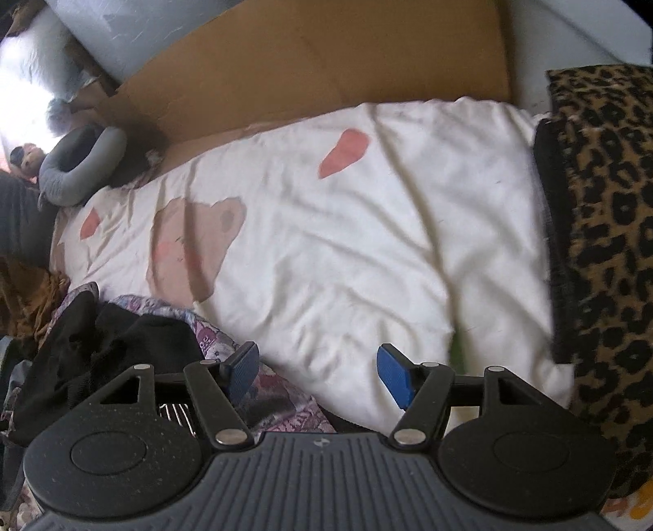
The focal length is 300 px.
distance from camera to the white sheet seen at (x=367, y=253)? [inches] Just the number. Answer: 10.1
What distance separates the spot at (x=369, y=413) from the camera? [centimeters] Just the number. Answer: 19.9
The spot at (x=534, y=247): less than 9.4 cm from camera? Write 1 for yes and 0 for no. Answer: 0
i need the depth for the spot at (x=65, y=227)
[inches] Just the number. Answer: 21.9
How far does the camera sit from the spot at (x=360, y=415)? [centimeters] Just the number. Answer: 20.2
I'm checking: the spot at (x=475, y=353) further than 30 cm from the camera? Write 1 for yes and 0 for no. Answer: 0
